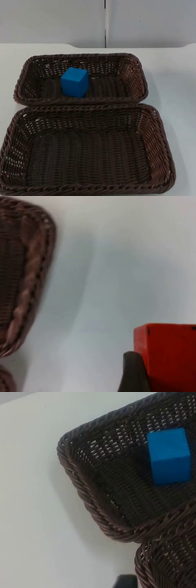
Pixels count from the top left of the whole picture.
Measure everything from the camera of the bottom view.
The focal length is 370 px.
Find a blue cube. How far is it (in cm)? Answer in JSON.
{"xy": [169, 455], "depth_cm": 46.1}
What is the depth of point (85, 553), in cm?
46.7
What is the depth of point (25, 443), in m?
0.584
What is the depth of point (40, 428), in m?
0.601
